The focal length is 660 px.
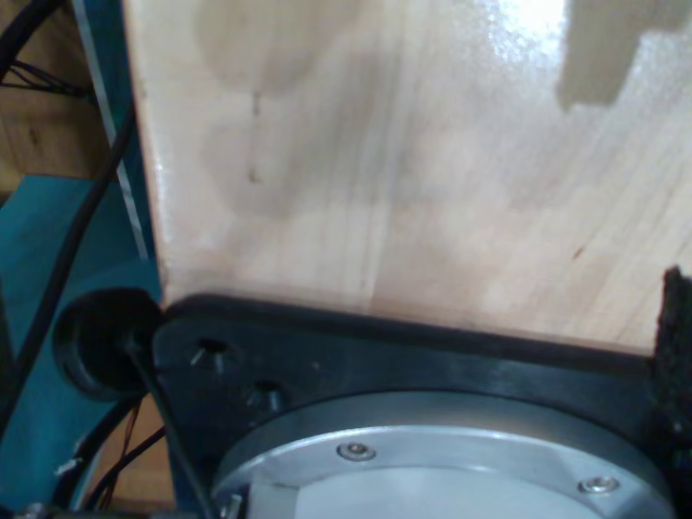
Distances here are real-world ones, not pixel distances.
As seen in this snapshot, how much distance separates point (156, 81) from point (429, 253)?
0.186 feet

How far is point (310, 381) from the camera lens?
0.145 metres

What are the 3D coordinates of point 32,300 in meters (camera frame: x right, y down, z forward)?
(-0.470, 0.055, 1.006)

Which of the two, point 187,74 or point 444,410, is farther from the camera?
point 444,410

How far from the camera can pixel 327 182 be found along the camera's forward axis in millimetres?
115

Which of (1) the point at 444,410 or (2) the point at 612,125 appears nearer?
(2) the point at 612,125

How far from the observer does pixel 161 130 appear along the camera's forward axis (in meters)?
0.111

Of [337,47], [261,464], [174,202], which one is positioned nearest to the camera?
[337,47]

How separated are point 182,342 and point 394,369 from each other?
45 millimetres

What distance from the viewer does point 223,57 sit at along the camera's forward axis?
0.100 metres

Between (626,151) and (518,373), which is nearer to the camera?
(626,151)

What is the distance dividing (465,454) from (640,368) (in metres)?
0.040

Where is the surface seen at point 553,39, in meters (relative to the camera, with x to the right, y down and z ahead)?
(0.030, -0.032, 0.094)

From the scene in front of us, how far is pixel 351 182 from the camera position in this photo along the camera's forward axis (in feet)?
0.375

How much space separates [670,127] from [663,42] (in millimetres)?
14

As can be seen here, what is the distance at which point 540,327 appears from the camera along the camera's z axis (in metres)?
0.136

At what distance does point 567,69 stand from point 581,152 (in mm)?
15

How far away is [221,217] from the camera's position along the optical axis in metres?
0.123

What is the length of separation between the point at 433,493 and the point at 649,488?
0.049 metres

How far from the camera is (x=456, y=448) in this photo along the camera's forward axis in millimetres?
139

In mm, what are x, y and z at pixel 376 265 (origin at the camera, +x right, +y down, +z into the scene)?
(7, 0, 128)

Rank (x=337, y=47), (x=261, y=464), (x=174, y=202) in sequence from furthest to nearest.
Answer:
(x=261, y=464) → (x=174, y=202) → (x=337, y=47)

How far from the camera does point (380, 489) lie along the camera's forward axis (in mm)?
140
